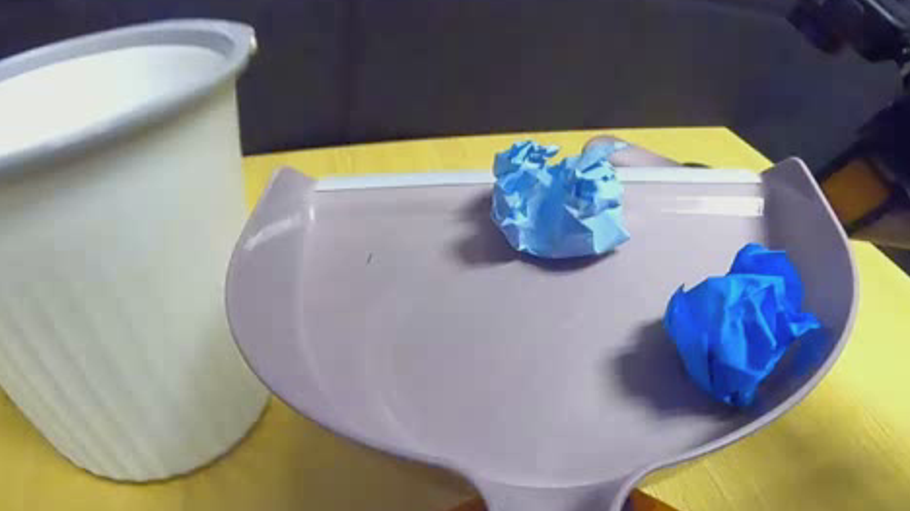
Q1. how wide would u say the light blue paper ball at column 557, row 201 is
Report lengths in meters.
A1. roughly 0.039 m

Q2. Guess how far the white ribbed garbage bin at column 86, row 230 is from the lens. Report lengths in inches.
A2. roughly 6.1 in

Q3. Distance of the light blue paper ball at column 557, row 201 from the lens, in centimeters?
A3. roughly 18.6 cm

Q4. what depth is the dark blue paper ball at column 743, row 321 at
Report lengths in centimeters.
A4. roughly 15.4 cm

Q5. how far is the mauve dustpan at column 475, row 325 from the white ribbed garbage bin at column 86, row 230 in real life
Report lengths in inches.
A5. roughly 5.1 in

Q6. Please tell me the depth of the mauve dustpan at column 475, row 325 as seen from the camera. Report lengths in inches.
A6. roughly 7.0 in

